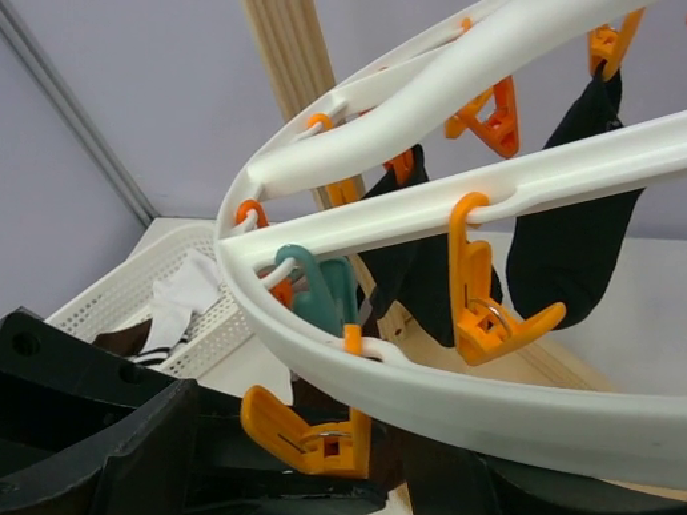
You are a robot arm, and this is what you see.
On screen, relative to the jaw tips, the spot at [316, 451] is lower.
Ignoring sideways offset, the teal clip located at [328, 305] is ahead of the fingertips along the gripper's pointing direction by 3.3 centimetres.
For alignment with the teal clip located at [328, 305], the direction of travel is right.
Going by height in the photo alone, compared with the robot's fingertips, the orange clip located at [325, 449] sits lower.
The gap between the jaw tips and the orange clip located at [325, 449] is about 2.3 centimetres.
